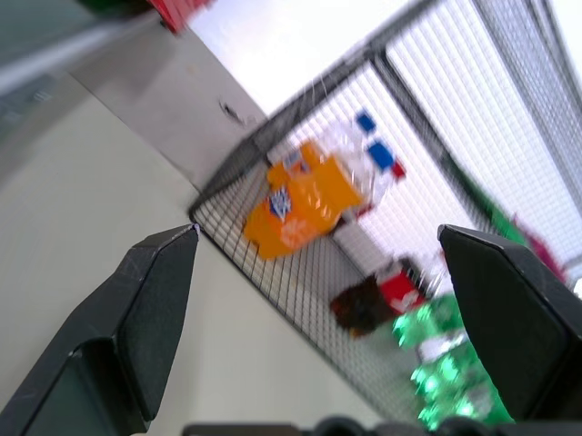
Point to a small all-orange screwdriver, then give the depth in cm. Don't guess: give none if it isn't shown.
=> none
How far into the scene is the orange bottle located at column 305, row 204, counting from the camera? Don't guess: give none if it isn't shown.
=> 33.8 cm
